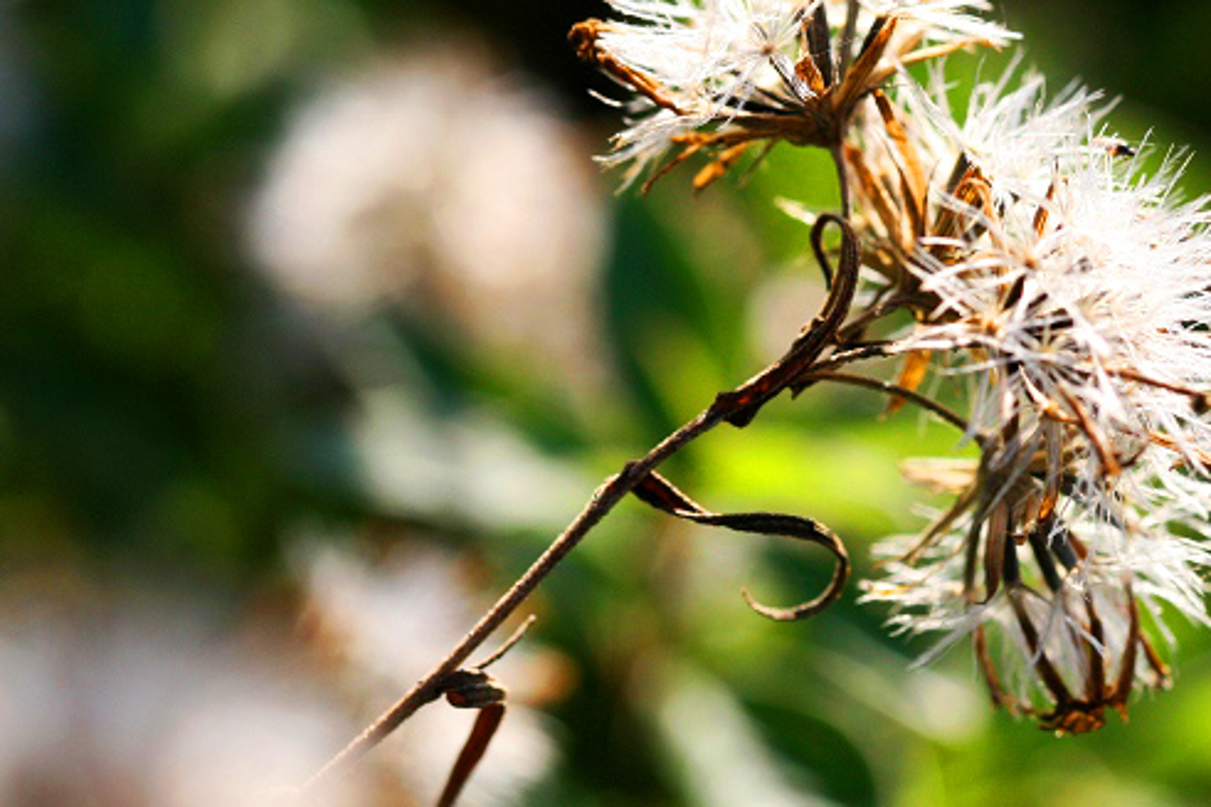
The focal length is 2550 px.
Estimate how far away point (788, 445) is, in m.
0.21
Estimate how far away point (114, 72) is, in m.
0.27
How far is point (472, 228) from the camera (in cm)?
26.3
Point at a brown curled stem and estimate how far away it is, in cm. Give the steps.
Location: (617, 489)
Edges: (311, 781), (854, 272)
Size in pixels = √((854 − 311)² + (781 − 272)²) = 744 px
Physical size ≈ 3.5 cm
Depth = focal length × physical size ÷ size in pixels = 2550 × 3.5 ÷ 744 = 12.0 cm
